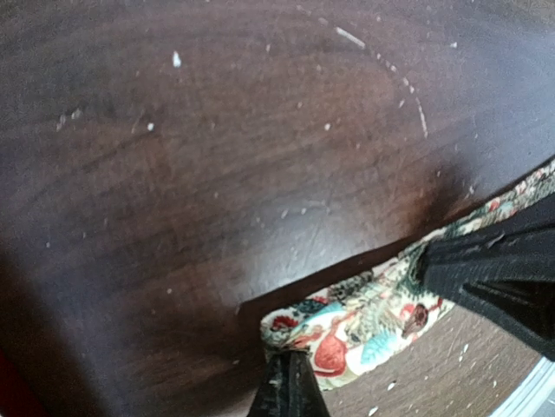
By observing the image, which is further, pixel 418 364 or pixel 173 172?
pixel 418 364

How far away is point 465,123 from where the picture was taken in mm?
112

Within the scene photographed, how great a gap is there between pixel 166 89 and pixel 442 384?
0.192m

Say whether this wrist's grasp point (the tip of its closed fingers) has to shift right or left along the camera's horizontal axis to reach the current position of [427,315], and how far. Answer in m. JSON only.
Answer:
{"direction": "right", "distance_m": 0.057}

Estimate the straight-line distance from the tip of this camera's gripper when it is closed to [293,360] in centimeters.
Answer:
1.2

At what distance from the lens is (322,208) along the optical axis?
0.094 meters

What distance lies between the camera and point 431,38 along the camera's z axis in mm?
101

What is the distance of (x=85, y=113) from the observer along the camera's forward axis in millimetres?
67

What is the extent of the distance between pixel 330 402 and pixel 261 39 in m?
0.141

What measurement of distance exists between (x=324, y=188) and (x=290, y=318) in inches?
1.71

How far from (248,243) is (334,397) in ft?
0.258

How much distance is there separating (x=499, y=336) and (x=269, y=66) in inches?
8.13

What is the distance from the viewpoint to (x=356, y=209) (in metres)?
0.098

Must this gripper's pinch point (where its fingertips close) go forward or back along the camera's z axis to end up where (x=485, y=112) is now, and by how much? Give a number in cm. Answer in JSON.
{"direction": "forward", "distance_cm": 2.3}

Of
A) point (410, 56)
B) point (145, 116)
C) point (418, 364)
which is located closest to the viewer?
point (145, 116)

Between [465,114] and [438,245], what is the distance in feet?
0.211

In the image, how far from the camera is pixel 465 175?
0.377 feet

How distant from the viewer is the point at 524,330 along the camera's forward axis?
83 mm

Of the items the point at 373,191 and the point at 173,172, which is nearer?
the point at 173,172

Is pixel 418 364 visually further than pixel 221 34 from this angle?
Yes

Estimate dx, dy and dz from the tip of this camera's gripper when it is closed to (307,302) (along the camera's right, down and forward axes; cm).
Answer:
(0.6, -2.4, 0.1)

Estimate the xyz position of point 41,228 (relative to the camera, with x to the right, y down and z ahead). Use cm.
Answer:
(-7.4, 0.3, 6.7)

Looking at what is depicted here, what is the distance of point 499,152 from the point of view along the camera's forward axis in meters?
0.123

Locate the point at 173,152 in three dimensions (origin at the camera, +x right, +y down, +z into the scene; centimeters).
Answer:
(-3.2, -1.8, 7.8)

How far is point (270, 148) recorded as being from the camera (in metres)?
0.086

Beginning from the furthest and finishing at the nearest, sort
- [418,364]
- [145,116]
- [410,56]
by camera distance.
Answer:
[418,364], [410,56], [145,116]

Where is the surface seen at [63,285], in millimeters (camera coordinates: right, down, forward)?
(-69, 21, 71)
